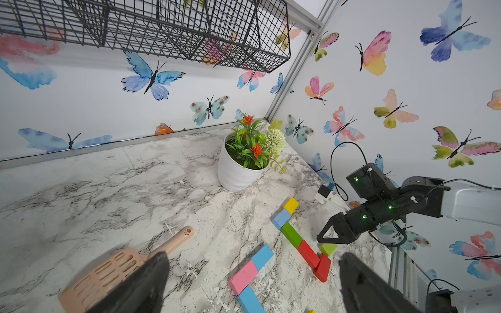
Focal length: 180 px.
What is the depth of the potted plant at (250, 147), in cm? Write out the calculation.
Real size ≈ 15.7 cm
Endpoints: (249, 116), (252, 182)
Size in pixels = √((252 - 249)² + (182 - 116)²) = 66 px
Depth = focal length · real size / size in pixels = 180 · 15.7 / 66 = 42.8 cm
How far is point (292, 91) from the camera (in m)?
0.818
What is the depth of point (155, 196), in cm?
38.9
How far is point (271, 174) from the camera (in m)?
0.615
